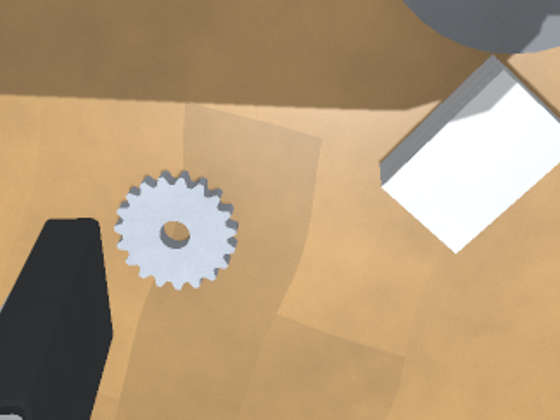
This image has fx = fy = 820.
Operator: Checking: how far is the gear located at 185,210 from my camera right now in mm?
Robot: It's roughly 326 mm from the lens.
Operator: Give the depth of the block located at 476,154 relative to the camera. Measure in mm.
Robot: Approximately 289 mm.
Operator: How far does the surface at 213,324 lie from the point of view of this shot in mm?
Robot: Roughly 355 mm from the viewpoint.
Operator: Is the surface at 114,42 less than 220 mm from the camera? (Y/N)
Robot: N
